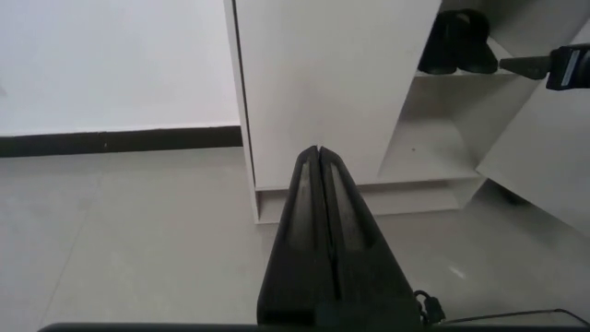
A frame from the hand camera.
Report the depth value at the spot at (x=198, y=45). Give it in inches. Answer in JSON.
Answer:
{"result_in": 21.4}
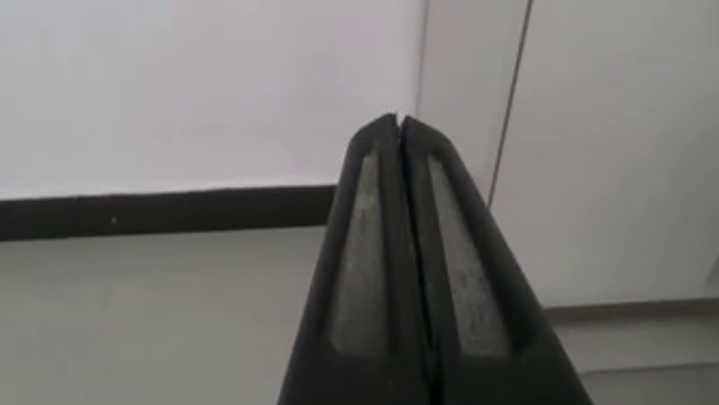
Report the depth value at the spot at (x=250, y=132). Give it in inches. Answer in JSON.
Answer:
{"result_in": 28.4}
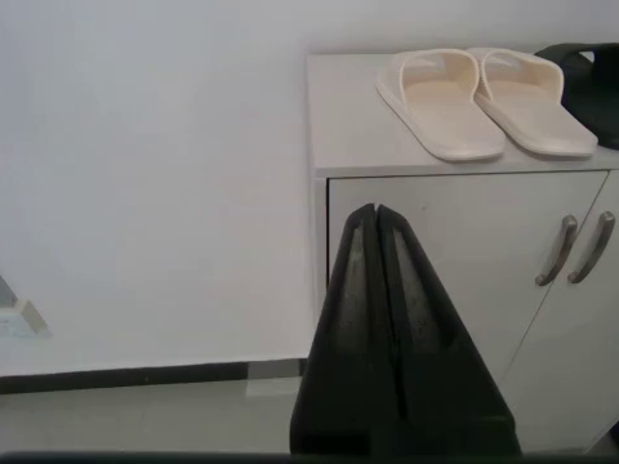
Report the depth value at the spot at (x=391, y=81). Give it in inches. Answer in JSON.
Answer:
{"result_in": 13.3}
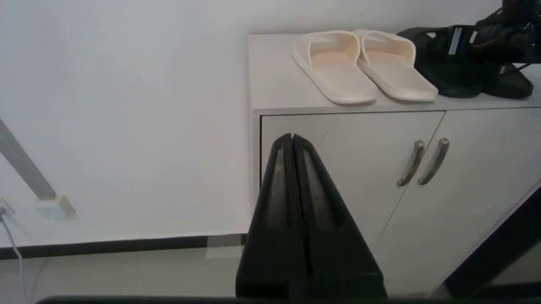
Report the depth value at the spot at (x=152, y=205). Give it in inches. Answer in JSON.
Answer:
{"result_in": 28.1}
